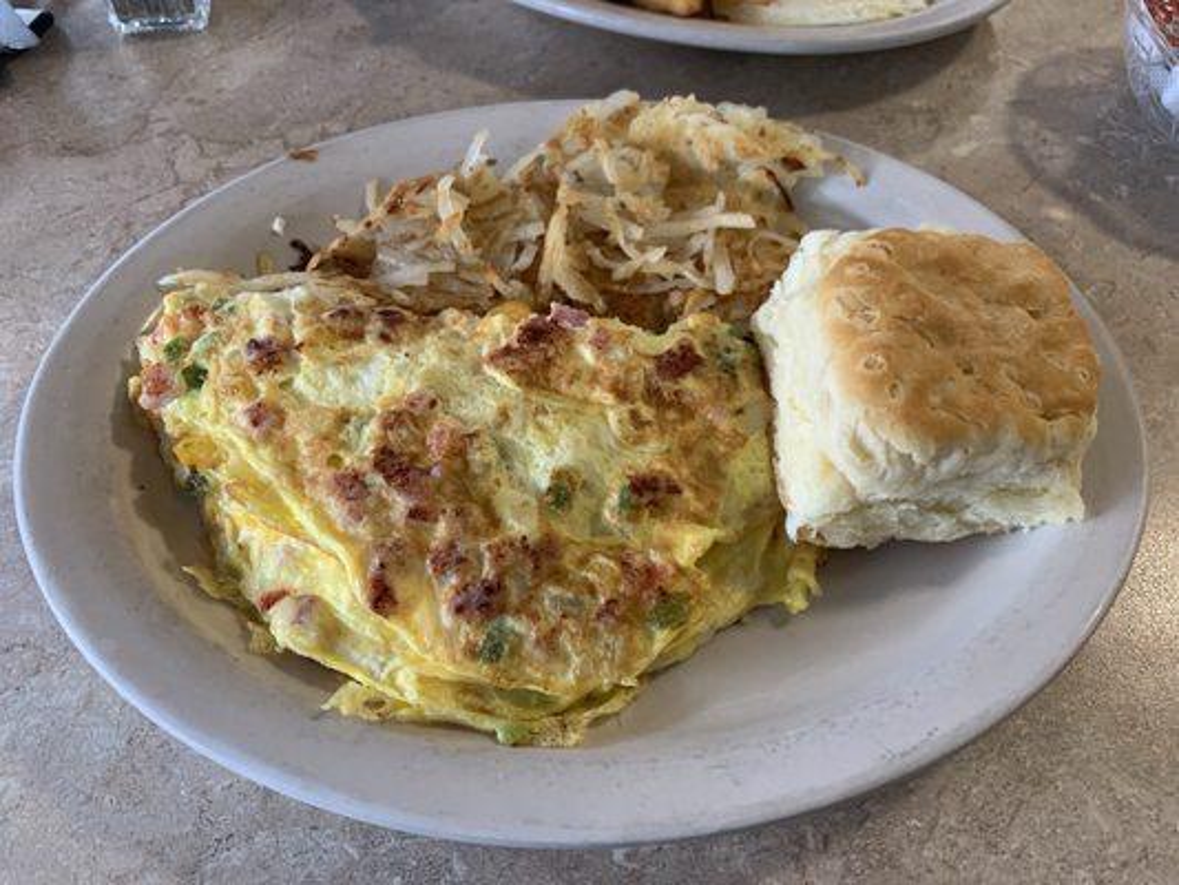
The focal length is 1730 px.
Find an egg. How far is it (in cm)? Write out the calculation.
Location: (470, 492)
Opposite edges: (138, 405), (815, 585)
Size in the image = sqrt((815 - 138)^2 + (585 - 405)^2) = 701 px
Real size: about 18.4 cm
Depth = focal length * real size / size in the image = 1730 * 18.4 / 701 = 45.4 cm
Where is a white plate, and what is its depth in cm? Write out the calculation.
Location: (689, 722)
Opposite edges: (16, 492), (1069, 651)
Size in the image = sqrt((1069 - 16)^2 + (651 - 492)^2) = 1065 px
Real size: about 27.3 cm
Depth = focal length * real size / size in the image = 1730 * 27.3 / 1065 = 44.3 cm
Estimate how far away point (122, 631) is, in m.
0.436
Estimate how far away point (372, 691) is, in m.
0.432
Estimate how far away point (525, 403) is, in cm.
46.6
